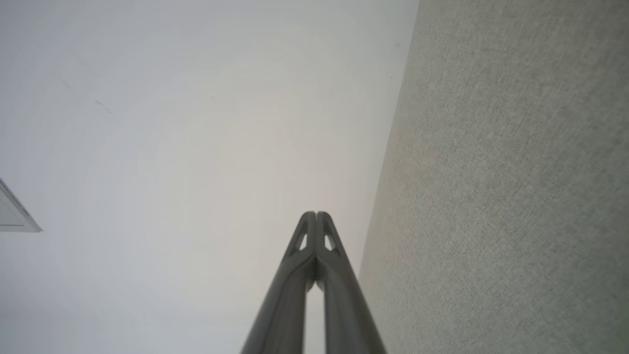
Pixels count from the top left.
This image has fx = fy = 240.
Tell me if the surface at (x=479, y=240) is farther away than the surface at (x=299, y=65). no
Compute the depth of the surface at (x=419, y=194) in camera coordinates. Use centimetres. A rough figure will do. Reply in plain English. The z-distance from the camera to the surface at (x=419, y=194) is 26cm.
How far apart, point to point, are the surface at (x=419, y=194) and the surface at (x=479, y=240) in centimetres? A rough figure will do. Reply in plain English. Going straight from the surface at (x=419, y=194) to the surface at (x=479, y=240) covers 9cm.
